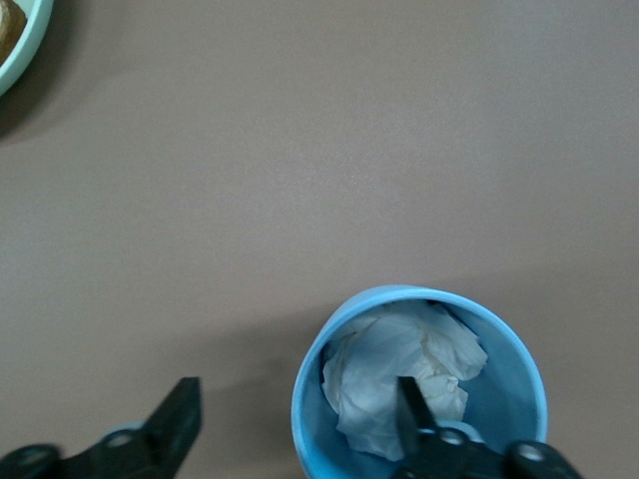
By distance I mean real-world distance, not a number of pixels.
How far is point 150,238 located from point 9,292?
92 millimetres

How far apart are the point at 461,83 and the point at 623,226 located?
122 mm

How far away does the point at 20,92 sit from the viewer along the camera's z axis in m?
0.23

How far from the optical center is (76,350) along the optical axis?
22.8 centimetres

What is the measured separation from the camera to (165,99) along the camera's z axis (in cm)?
22.8

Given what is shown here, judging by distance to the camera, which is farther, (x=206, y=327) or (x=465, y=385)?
(x=206, y=327)

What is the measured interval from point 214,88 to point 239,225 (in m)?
0.08

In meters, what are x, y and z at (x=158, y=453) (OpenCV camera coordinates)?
(-0.050, 0.063, 0.116)

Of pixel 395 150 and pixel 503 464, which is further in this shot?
pixel 395 150

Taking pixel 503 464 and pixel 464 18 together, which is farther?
pixel 464 18

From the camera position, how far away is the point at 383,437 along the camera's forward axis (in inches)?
6.25

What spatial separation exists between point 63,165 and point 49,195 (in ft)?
0.07

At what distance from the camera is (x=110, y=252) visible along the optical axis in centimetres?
22.8

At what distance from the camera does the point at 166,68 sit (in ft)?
0.75

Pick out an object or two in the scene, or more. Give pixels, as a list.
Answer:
- blue cup (419, 383)

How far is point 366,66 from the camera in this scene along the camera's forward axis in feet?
0.73

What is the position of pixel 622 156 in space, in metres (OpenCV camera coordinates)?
(0.170, -0.050, 0.217)

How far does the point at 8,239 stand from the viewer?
23.0 cm
